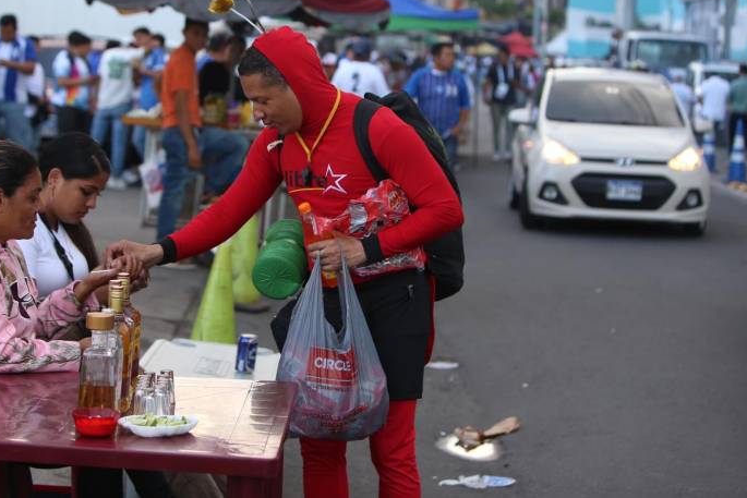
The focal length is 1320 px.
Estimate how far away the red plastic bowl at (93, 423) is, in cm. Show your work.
Edges: (73, 423), (117, 424)
True size: about 11.6 cm
Apparent size = sqrt((117 - 73)^2 + (424 - 423)^2) = 44 px
Depth = focal length * true size / apparent size = 1320 * 11.6 / 44 = 348.0 cm
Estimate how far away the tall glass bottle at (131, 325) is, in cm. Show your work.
Edges: (126, 275), (133, 385)
True size: about 34.7 cm
Apparent size = sqrt((133 - 126)^2 + (385 - 275)^2) = 110 px
Depth = focal length * true size / apparent size = 1320 * 34.7 / 110 = 416.4 cm
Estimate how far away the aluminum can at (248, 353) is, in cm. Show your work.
Edges: (248, 333), (245, 374)
True size: about 19.6 cm
Apparent size = sqrt((248 - 245)^2 + (374 - 333)^2) = 41 px
Depth = focal length * true size / apparent size = 1320 * 19.6 / 41 = 631.0 cm
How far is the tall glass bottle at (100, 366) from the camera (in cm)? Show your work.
Edges: (98, 311), (96, 438)
True size: about 35.2 cm
Apparent size = sqrt((98 - 96)^2 + (438 - 311)^2) = 127 px
Depth = focal length * true size / apparent size = 1320 * 35.2 / 127 = 365.9 cm
